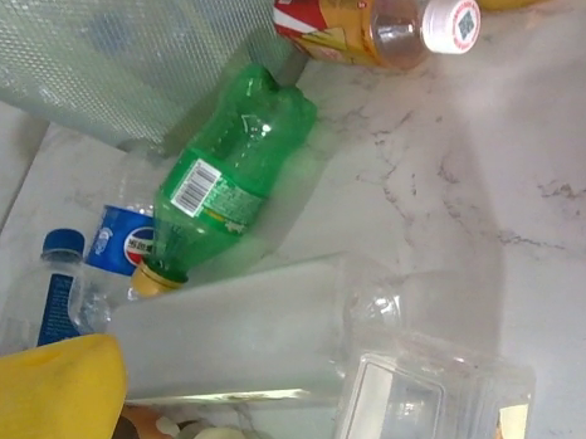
If a finger tracing straight across the picture must touch the green bottle seen at column 211, row 196 before the squarish bottle seen at column 366, row 16, does it start from the left or right?
Answer: Left
An arm moving in from the image's left side grabs the first object it reaches horizontally. Which is it, the green bottle seen at column 211, row 196 or the squarish bottle seen at column 366, row 16?
Answer: The green bottle
